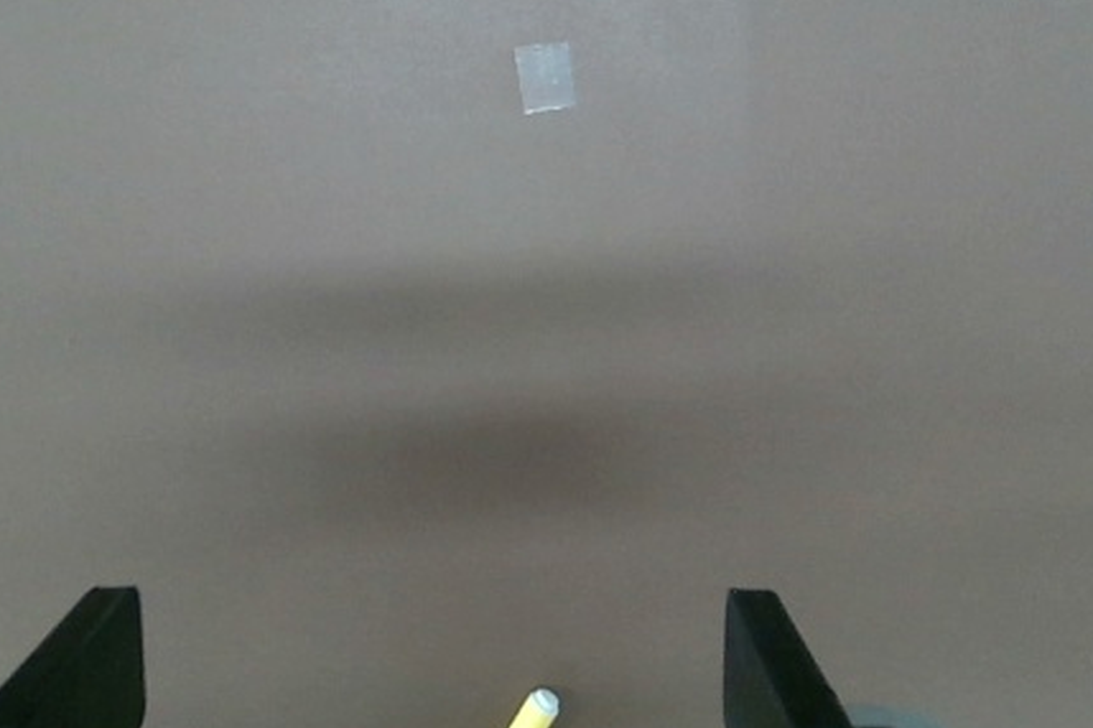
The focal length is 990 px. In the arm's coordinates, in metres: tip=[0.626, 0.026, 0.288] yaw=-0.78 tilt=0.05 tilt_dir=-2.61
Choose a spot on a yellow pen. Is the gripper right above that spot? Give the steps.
Yellow pen: at (536, 711)
Spot straight below the gripper: (482, 289)
Gap right in the image ≈ 0.022 m
Gap up in the image ≈ -0.204 m
Image right, in the arm's axes = (cos(yaw), sin(yaw)) = (cos(-0.78), sin(-0.78)) = (0.711, -0.703)
Image up, in the arm's axes = (-sin(yaw), cos(yaw)) = (0.703, 0.711)
Move = gap right × image right + gap up × image up = 0.022 × (0.711, -0.703) + (-0.204) × (0.703, 0.711) = (-0.128, -0.161) m
Target = tip + move = (0.626, 0.026) + (-0.128, -0.161) = (0.498, -0.135) m
Length of the move = √((-0.128)² + (-0.161)²) = 0.206 m
Lined up (within 0.02 m)? 0.206 ≥ 0.02, so no
